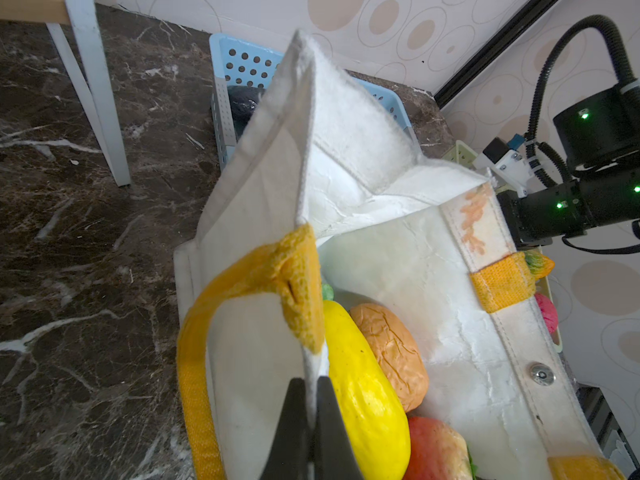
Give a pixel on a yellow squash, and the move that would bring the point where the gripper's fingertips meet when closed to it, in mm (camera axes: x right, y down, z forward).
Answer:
(364,395), offset (33, 41, 77)

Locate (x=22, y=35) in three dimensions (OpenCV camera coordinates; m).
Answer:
(-0.312, -0.201, 0.266)

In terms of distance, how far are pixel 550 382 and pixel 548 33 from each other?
2.344 feet

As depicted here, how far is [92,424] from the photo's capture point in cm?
19.3

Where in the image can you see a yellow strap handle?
(194, 374)

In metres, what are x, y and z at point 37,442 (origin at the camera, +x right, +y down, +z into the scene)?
(-0.197, 0.132, 0.176)

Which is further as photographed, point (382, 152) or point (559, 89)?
point (559, 89)

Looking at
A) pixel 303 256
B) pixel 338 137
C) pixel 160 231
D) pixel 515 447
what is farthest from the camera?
pixel 160 231

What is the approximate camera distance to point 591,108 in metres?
0.29

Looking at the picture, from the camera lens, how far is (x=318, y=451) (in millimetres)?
67

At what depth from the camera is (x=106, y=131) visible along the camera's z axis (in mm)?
199

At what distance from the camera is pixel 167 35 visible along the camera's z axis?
1.185ft

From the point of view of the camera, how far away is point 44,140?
24.2cm

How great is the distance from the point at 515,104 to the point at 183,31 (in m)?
0.71

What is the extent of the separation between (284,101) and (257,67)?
0.966 feet

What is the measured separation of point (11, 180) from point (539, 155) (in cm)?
58.1

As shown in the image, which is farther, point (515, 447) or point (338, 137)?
point (515, 447)

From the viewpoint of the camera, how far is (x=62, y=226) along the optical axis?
227mm

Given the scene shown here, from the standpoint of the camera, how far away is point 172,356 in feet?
0.77
